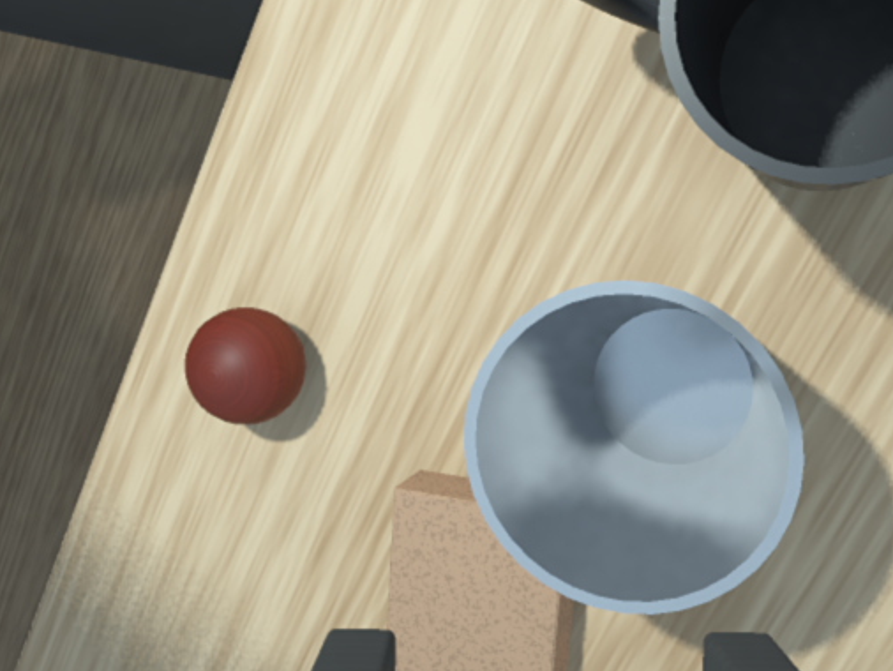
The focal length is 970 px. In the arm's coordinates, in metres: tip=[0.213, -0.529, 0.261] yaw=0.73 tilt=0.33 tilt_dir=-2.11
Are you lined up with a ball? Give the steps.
Ball: at (244, 366)
Going straight down, the gripper lands at: (693, 404)
Error right in the picture ≈ -0.138 m
Error up in the picture ≈ 0.008 m
Picture right, in the arm's axes = (cos(yaw), sin(yaw)) = (cos(0.73), sin(0.73)) = (0.745, 0.667)
Picture up, in the arm's axes = (-sin(yaw), cos(yaw)) = (-0.667, 0.745)
Move = error right × picture right + error up × picture up = -0.138 × (0.745, 0.667) + 0.008 × (-0.667, 0.745) = (-0.108, -0.086) m
Target = tip + move = (0.213, -0.529) + (-0.108, -0.086) = (0.105, -0.615) m
Length of the move = √((-0.108)² + (-0.086)²) = 0.138 m
Lined up (within 0.02 m)? 0.138 ≥ 0.02, so no
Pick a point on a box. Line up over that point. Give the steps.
Box: at (470, 599)
Going straight down, the gripper lands at: (693, 404)
Error right in the picture ≈ -0.066 m
Error up in the picture ≈ -0.065 m
Picture right, in the arm's axes = (cos(yaw), sin(yaw)) = (cos(0.73), sin(0.73)) = (0.745, 0.667)
Picture up, in the arm's axes = (-sin(yaw), cos(yaw)) = (-0.667, 0.745)
Move = error right × picture right + error up × picture up = -0.066 × (0.745, 0.667) + (-0.065) × (-0.667, 0.745) = (-0.006, -0.092) m
Target = tip + move = (0.213, -0.529) + (-0.006, -0.092) = (0.207, -0.621) m
Length of the move = √((-0.006)² + (-0.092)²) = 0.092 m
Lined up before the move (within 0.02 m)? 0.092 ≥ 0.02, so no
